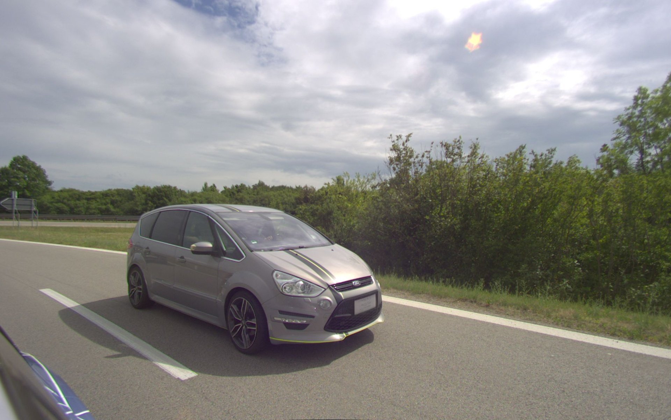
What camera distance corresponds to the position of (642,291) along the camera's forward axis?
8.27m

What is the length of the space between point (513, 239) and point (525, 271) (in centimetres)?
108

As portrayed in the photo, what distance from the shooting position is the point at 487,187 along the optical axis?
477 inches

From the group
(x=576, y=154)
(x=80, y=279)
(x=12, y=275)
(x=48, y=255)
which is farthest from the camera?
(x=576, y=154)

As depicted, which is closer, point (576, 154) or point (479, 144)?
point (479, 144)

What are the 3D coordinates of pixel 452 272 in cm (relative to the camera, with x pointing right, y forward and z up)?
(393, 1118, -198)

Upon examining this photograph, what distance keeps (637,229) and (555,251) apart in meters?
2.38

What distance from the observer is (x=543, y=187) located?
31.8 feet

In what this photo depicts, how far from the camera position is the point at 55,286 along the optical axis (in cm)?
730

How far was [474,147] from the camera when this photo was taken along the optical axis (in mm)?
11088

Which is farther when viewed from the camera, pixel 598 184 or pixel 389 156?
pixel 389 156

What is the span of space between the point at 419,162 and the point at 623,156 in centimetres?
794

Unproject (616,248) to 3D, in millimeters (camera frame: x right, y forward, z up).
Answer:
(7846, 9553, -1056)

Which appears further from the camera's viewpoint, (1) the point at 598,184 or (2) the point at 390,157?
(2) the point at 390,157

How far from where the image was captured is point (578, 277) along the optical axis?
30.7ft

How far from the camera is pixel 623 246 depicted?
9.52m

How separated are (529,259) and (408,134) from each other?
5757 mm

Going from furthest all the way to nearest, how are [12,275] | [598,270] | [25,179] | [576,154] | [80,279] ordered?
[25,179] → [576,154] → [598,270] → [12,275] → [80,279]

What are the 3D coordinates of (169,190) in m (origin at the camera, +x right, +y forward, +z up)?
(-32.40, 70.39, 3.59)

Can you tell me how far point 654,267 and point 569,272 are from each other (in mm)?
1878

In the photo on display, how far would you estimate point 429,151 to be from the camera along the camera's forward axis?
38.5 ft

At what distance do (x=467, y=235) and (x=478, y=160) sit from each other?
7.65ft

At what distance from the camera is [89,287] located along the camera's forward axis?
7.26 meters
